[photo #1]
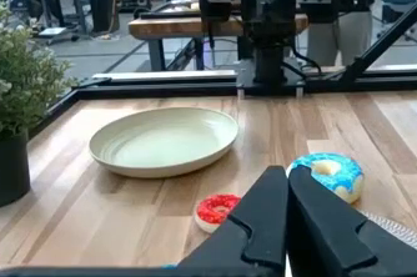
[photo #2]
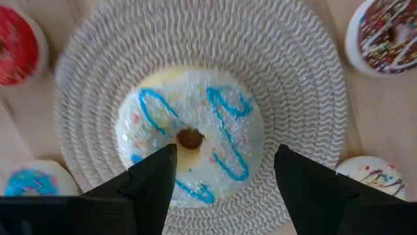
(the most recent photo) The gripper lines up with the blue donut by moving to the left.
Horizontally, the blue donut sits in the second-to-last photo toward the right.
